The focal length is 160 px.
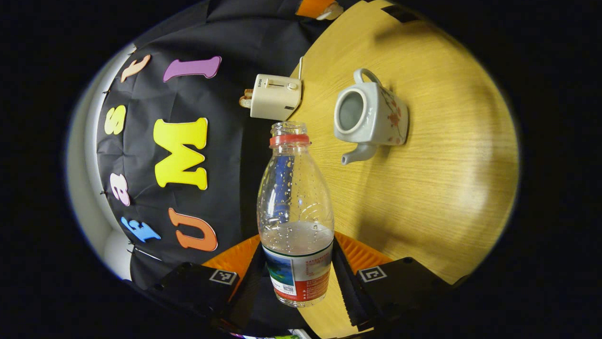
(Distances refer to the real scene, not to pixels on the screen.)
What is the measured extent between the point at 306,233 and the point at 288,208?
0.080 feet

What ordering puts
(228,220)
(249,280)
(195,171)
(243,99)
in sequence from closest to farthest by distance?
(249,280)
(243,99)
(195,171)
(228,220)

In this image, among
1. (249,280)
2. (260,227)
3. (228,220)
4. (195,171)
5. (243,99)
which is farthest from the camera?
(228,220)

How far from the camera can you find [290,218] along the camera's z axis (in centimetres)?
9.8

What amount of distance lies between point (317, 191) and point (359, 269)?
0.070 meters

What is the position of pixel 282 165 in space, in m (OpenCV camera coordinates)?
(-0.013, -0.003, 0.103)

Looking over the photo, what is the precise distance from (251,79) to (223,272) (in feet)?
2.281

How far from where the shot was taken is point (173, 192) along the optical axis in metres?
0.532

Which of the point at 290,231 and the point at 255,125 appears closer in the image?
the point at 290,231

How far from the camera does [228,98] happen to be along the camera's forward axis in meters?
0.503

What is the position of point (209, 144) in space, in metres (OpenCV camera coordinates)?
(-0.378, -0.120, 0.537)

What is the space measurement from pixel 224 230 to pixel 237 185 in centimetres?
28.6

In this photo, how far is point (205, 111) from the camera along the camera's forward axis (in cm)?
48.9

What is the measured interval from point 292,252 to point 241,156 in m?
0.564

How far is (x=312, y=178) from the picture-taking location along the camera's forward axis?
0.105 m

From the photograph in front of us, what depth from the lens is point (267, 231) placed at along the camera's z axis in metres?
0.100

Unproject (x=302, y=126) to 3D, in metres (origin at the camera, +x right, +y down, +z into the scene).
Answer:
(0.001, -0.036, 0.107)

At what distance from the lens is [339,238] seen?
0.122 meters

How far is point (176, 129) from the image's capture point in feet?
1.541

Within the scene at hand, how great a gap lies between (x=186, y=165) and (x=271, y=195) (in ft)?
2.115

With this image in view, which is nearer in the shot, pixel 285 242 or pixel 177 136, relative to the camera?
pixel 285 242

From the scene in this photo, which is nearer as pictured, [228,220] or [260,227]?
[260,227]

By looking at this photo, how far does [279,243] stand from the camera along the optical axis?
9.5 centimetres
